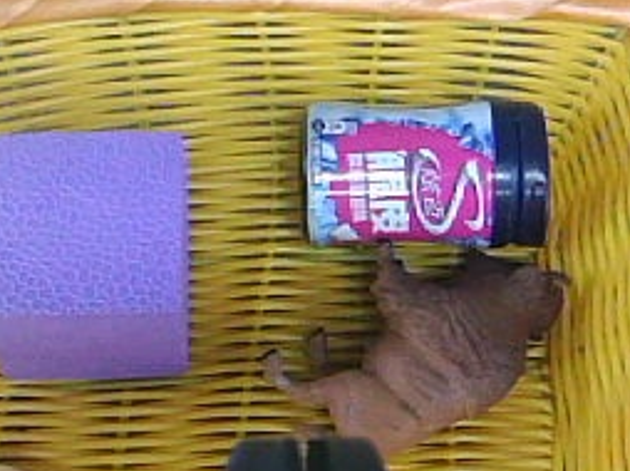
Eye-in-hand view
On the horizontal interval spanning the centers of the brown toy animal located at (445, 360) and the purple block located at (80, 254), which end, right or left, is the purple block located at (80, 254) at?
left
In a left-right flipped copy of this picture, which side would the brown toy animal be on relative to the purple block located at (80, 254), left or right?
left
